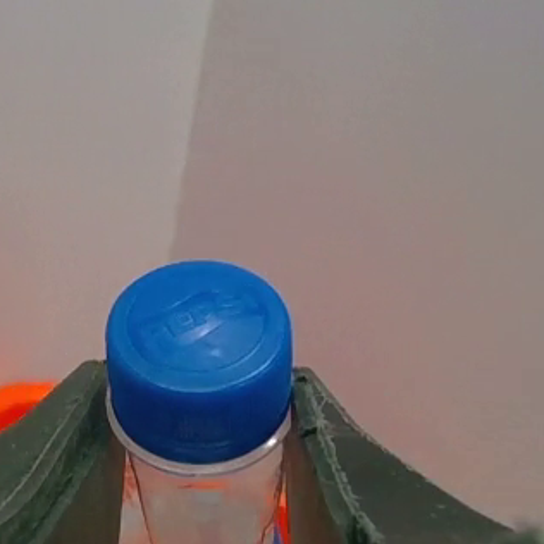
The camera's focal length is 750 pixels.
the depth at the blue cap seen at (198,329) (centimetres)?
Approximately 11.7 cm.
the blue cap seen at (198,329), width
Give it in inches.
Approximately 1.1 in.
